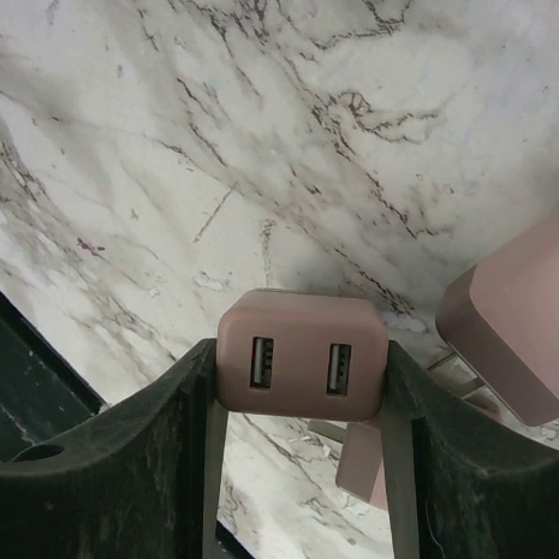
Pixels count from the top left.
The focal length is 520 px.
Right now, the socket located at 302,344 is 2.5 centimetres from the gripper tips.
